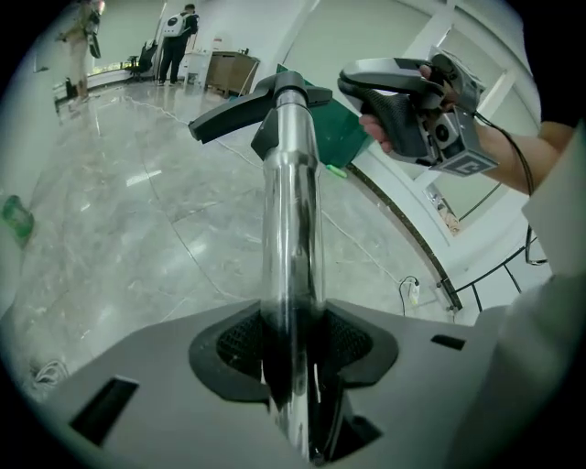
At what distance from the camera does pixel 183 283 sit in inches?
11.61

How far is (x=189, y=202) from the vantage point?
425 mm

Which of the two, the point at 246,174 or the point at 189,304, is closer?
the point at 189,304

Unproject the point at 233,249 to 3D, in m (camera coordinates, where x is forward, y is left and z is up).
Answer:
(0.413, 0.186, -0.059)

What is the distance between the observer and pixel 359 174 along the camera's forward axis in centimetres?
158.2

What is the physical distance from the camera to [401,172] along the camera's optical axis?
130.2cm

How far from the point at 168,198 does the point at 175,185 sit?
0.073 meters

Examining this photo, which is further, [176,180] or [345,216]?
[345,216]

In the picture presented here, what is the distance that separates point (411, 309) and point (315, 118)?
64.14 inches

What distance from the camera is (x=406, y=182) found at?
1.310m

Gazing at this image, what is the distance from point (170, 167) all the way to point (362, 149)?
1.483 meters

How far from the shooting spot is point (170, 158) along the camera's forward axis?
0.490 metres

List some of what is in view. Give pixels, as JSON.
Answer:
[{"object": "marble floor", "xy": [137, 229]}, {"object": "black floor nozzle", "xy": [230, 111]}, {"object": "chrome wand", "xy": [290, 201]}]

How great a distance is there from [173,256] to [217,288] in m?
0.155

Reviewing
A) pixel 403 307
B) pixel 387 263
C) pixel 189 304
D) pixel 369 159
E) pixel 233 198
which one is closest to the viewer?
pixel 189 304

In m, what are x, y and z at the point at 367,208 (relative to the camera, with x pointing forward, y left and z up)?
(1.164, -0.686, 0.207)

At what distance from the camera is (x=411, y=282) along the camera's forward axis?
785 millimetres

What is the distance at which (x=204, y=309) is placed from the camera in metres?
0.288
